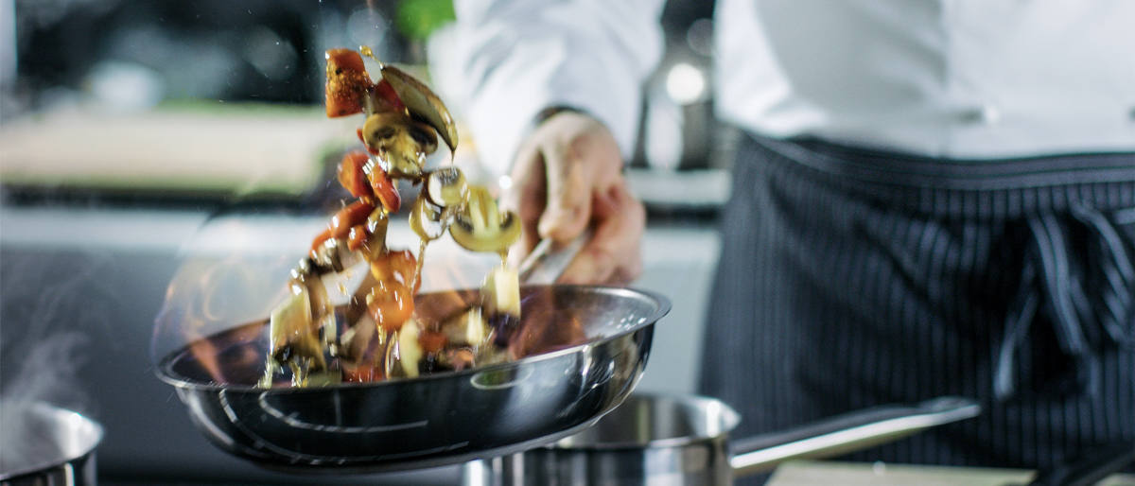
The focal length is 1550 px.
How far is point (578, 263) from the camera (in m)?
1.092
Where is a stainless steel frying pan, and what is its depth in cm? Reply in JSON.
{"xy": [425, 399], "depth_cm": 78.3}
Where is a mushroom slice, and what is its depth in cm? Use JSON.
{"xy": [422, 103], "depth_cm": 87.1}
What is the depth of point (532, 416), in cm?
82.7
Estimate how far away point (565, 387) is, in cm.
82.2
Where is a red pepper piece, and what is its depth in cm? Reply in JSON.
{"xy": [345, 83], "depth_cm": 87.2}
